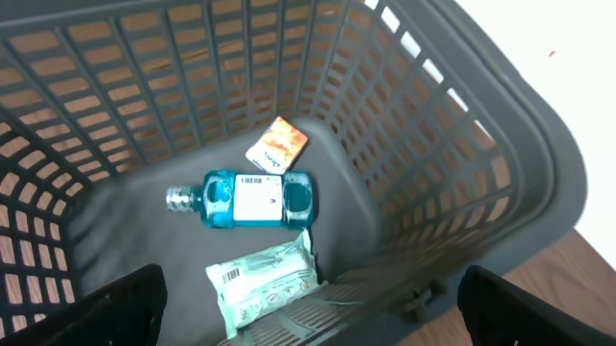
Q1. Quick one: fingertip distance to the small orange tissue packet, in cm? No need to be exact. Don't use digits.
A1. Thirty-three centimetres

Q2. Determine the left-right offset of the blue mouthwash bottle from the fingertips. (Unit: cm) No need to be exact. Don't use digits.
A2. Left eight centimetres

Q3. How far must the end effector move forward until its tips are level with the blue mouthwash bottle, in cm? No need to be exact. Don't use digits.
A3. Twenty-five centimetres

